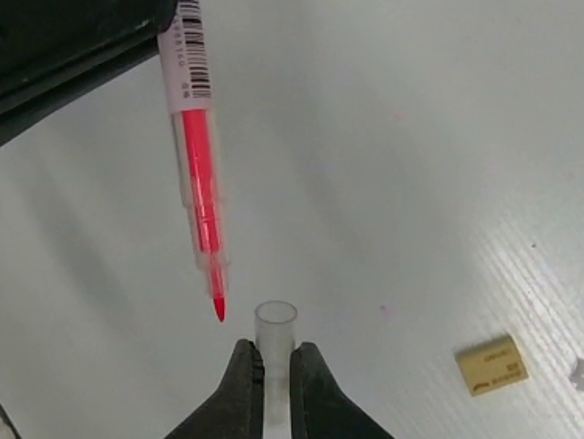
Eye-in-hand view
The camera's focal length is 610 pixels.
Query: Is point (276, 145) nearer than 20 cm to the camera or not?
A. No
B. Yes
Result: A
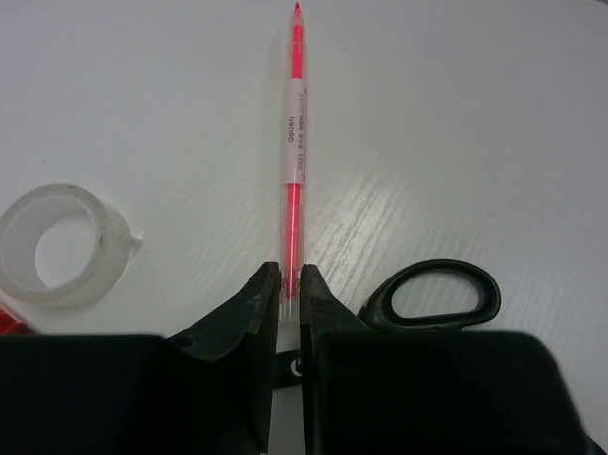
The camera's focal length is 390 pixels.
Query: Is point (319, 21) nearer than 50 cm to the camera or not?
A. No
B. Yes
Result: B
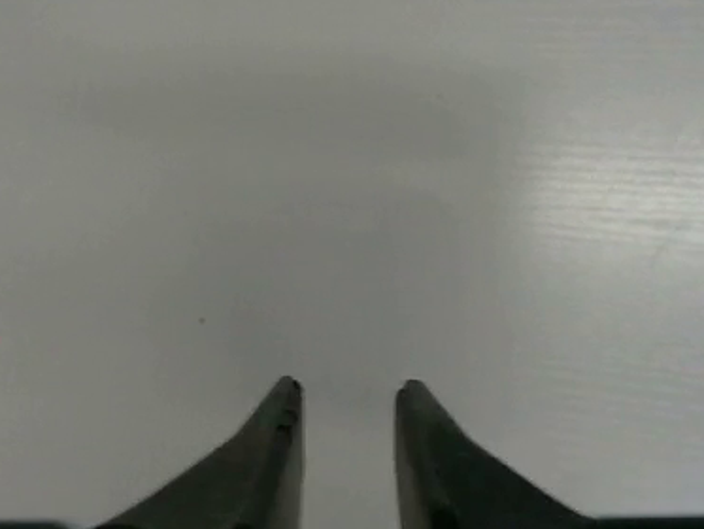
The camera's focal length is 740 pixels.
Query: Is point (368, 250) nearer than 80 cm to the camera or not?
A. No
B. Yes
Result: B
